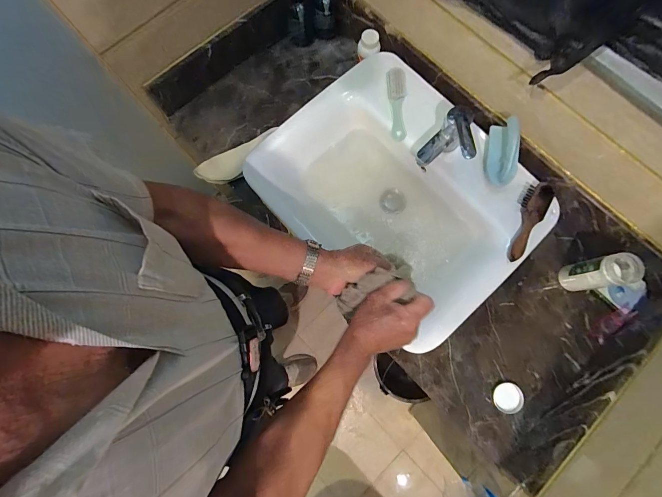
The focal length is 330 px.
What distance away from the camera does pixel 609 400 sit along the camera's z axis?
582 mm

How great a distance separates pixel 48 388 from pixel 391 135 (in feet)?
2.234

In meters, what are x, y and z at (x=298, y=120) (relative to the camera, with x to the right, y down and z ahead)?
(-0.072, -0.280, 0.722)

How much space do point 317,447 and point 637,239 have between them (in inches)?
28.63

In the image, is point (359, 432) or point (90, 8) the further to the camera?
point (359, 432)

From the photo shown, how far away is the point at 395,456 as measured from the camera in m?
1.205

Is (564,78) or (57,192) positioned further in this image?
(564,78)

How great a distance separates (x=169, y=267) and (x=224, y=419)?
15.1 cm

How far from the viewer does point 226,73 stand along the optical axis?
854 millimetres

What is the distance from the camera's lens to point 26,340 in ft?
0.602

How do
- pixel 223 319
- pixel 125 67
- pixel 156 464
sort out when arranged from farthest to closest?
pixel 125 67
pixel 223 319
pixel 156 464

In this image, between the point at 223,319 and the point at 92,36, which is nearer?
the point at 223,319

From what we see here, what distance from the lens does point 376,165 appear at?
2.451 feet

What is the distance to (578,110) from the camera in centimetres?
58.2

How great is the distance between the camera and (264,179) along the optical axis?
2.334 ft

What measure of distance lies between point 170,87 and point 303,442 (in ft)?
2.703

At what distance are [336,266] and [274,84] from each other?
59.8 centimetres

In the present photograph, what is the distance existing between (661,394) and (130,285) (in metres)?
0.859

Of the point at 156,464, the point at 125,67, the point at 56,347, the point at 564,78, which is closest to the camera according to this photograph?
the point at 56,347

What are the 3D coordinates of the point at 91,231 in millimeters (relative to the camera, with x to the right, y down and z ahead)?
(-175, -12, 241)

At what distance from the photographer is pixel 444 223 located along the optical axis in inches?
28.03

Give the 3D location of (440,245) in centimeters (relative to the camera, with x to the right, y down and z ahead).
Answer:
(23.5, -0.7, 71.0)

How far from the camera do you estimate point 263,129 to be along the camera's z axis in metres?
0.806
